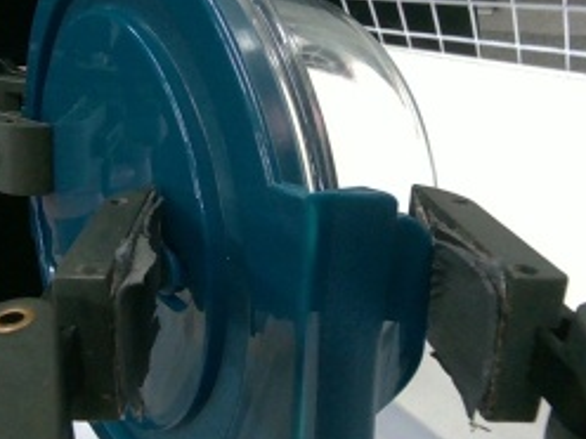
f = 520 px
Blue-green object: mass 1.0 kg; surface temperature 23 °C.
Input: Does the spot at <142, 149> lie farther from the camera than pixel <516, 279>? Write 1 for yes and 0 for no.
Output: 1
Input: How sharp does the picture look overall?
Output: Slightly soft and grainy
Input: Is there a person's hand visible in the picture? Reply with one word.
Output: No
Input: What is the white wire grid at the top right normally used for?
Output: A wire grid like that is normally used as a rack, basket or barrier to hold or contain things.
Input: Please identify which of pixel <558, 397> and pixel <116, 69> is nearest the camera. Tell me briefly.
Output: It looks like pixel <558, 397> is nearer.
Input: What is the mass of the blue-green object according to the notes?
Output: The blue-green object's mass is given as 1.0 kg.
